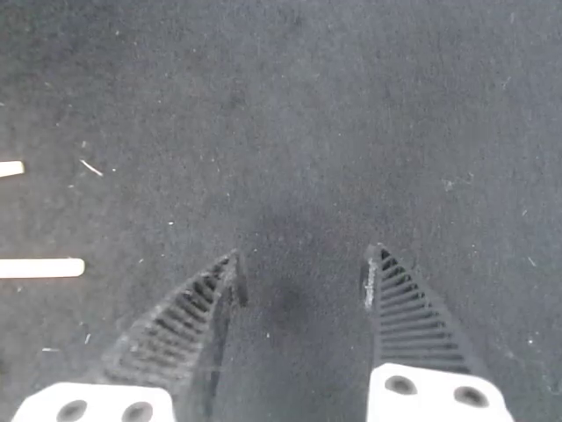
- what is distance of point 116,91 to the camera
- Roughly 0.142 m.
- Depth of point 551,104 from the viewer?
- 0.167 m, roughly.
- Range to point 73,317?
- Estimated at 0.135 m.
- Point 265,403 — depth?
- I'd say 0.143 m.
- Camera-to-point 449,158 range?
- 0.159 m from the camera.
- Give me the range from the camera to point 180,64.
- 0.146 m, roughly.
- Report the depth value at point 315,15.
- The depth is 0.155 m.
